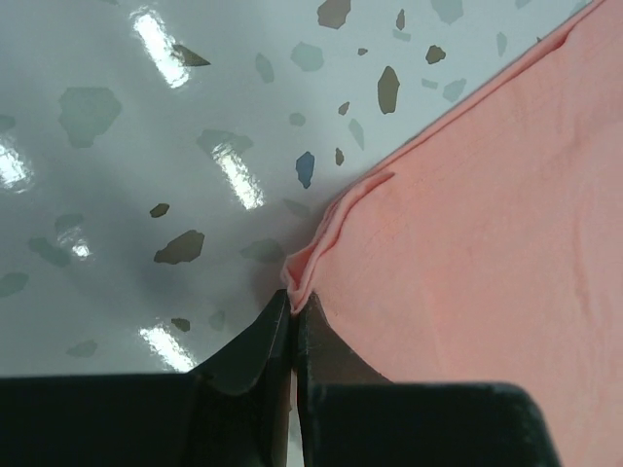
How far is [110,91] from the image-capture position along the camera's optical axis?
13.0 centimetres

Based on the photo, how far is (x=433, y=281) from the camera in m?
0.216

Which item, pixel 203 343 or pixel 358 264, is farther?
pixel 358 264

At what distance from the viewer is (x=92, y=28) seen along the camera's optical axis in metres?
0.124

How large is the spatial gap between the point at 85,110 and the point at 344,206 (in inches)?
4.18

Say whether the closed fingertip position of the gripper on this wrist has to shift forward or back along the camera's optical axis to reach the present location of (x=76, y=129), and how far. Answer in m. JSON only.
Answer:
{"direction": "back", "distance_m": 0.020}

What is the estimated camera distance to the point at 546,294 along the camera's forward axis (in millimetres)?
270

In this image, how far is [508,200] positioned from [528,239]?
36 mm

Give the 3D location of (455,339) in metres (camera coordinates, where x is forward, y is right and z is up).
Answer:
(0.235, 0.085, -0.064)

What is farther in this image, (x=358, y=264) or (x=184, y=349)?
(x=358, y=264)

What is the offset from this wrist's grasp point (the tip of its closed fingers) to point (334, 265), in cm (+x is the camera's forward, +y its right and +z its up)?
(3.0, 1.6, 1.1)

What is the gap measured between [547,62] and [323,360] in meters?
0.228

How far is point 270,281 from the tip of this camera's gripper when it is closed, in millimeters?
29

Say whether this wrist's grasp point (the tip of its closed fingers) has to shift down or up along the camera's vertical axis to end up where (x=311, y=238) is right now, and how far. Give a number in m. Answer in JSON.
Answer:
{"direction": "up", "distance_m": 0.023}

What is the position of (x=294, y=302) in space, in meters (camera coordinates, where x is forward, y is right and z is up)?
(0.128, -0.008, -0.022)

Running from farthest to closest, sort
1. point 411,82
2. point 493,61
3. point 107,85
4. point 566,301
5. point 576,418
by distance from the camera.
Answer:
point 576,418
point 566,301
point 493,61
point 411,82
point 107,85

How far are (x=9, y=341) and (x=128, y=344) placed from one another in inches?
1.53

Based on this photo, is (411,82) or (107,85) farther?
(411,82)

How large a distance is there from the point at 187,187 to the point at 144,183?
0.61 inches

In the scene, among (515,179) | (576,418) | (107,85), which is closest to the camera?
(107,85)

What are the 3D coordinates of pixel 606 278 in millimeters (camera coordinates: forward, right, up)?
(302, 233, -34)

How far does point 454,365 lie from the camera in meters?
0.241

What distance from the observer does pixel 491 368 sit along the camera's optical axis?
259 mm

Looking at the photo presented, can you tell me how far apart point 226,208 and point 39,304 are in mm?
75

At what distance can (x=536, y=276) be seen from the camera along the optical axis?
0.852 ft

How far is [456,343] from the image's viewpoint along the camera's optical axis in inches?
9.32

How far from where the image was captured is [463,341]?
0.239m
